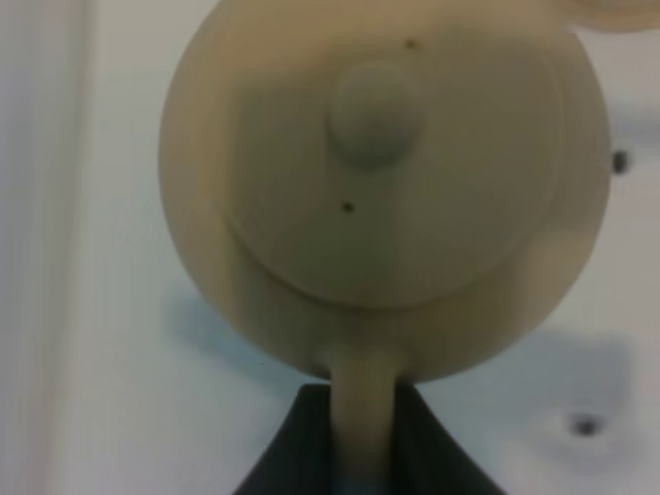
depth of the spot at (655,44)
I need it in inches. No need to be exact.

8 in

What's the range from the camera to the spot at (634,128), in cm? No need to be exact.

22 cm

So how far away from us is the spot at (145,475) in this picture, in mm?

342 mm

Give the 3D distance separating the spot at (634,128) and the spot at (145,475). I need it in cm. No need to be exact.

29 cm

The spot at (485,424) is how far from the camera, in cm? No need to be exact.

24 cm

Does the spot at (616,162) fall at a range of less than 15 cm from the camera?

No

